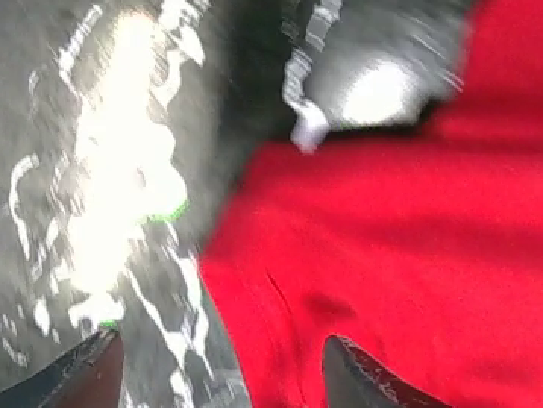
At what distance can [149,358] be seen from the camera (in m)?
0.244

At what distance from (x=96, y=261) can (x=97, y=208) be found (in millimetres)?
23

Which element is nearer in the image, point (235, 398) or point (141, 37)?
point (141, 37)

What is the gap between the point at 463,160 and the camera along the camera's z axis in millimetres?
208

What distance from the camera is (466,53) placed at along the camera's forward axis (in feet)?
0.665

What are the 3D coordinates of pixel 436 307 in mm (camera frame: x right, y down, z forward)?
(63, 40, 227)

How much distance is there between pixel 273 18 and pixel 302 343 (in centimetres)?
12.0

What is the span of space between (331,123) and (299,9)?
0.126ft

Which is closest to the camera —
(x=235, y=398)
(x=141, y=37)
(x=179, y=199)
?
(x=141, y=37)

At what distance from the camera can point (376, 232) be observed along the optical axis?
0.214 m

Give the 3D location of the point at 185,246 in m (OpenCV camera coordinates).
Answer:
(-0.033, 0.017, 0.227)

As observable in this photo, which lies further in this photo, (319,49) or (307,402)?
(307,402)

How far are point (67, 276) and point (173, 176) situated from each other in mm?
62

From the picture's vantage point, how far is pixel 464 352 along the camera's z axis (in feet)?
0.778

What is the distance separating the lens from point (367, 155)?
0.208 metres

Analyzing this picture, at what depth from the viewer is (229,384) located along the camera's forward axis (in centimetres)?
25.0

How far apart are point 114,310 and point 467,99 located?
0.153 m

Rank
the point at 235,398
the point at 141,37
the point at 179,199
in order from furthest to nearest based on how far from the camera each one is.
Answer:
the point at 235,398 > the point at 179,199 > the point at 141,37

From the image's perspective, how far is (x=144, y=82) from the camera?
0.205 metres

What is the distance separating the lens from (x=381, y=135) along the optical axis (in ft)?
0.695

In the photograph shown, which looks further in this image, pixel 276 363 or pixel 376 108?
pixel 276 363

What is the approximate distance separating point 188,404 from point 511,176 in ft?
0.523

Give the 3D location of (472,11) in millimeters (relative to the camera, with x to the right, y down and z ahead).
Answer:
(63, -60, 199)
